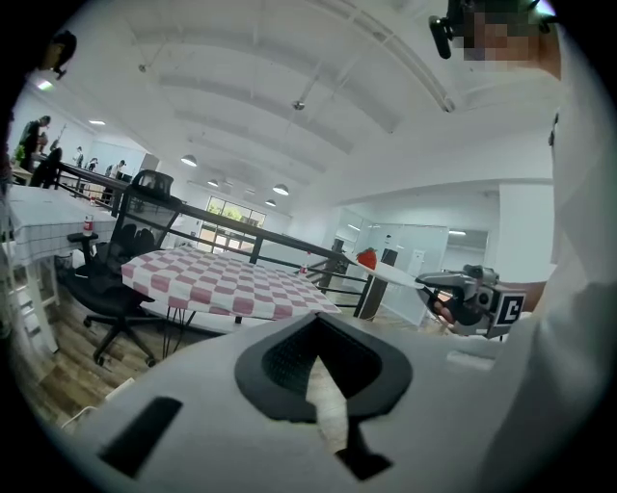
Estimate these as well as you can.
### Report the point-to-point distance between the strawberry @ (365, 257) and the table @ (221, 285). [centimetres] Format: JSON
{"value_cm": 68}

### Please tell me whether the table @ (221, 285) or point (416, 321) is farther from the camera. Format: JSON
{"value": "point (416, 321)"}

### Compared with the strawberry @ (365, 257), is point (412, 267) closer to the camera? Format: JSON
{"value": false}

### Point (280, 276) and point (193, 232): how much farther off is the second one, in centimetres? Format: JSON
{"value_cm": 461}

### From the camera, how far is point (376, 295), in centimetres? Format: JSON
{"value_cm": 207}

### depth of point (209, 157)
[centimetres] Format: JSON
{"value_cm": 460}

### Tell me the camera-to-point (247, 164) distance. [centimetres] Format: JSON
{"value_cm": 499}

